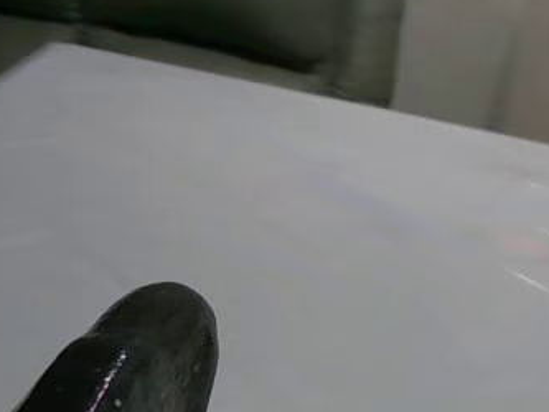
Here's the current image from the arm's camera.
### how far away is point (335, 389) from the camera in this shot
9.8 inches

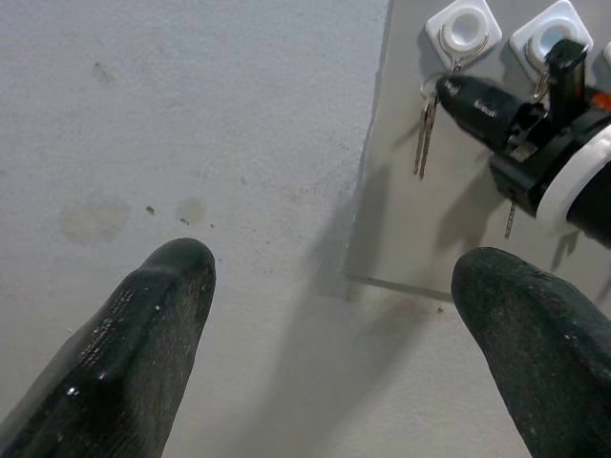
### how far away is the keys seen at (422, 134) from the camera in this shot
11.6 inches

